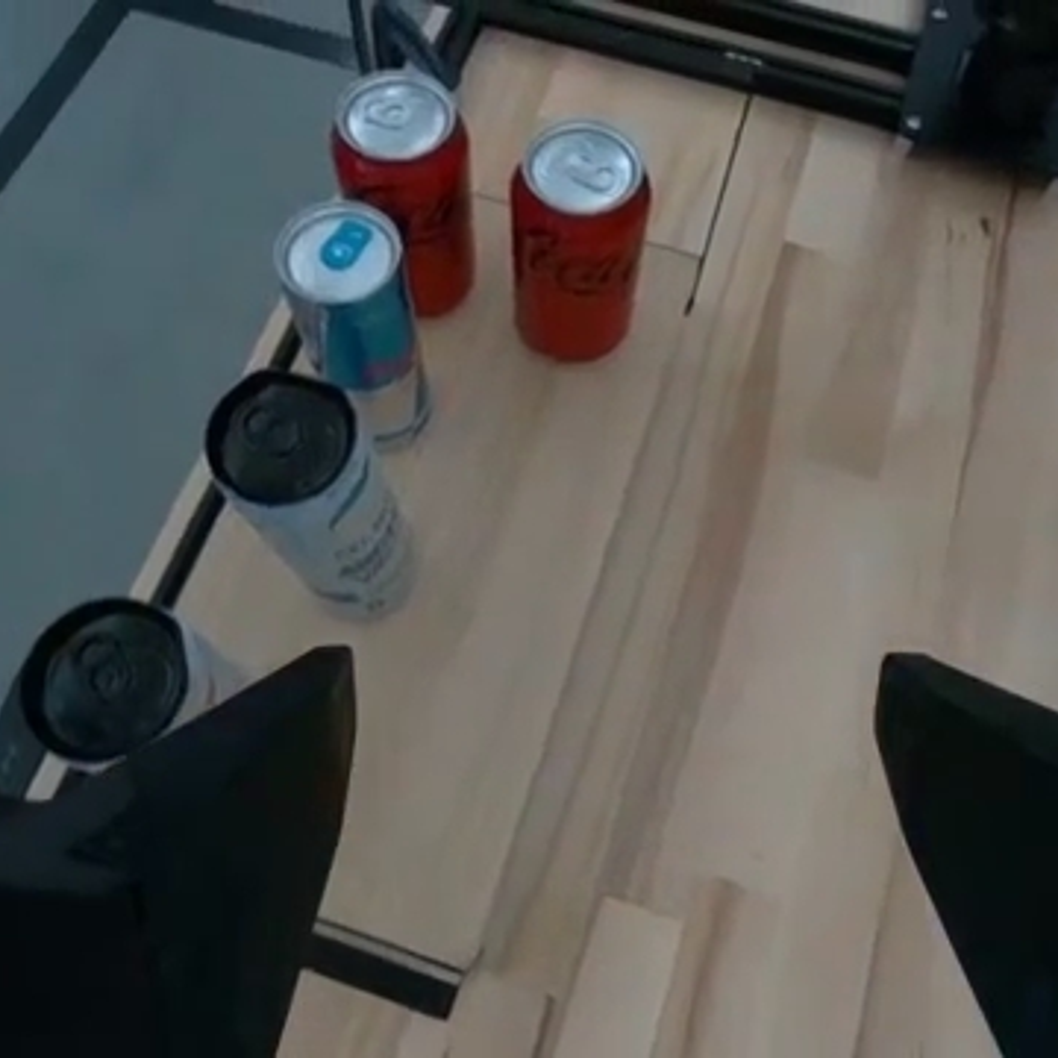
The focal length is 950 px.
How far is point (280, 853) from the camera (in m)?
0.079
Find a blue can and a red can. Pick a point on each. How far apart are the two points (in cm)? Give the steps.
Blue can: pixel (336, 248), depth ≈ 39.7 cm
Red can: pixel (404, 145), depth ≈ 43.1 cm
Difference in the image plane ≈ 6.2 cm
Depth difference = 43.1 - 39.7 = 3.4 cm
Straight-line distance = sqrt(difference in the image plane^2 + depth difference^2) = sqrt(6.2^2 + 3.4^2) = 7.1 cm
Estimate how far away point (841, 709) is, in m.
0.510
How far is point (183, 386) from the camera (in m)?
1.492
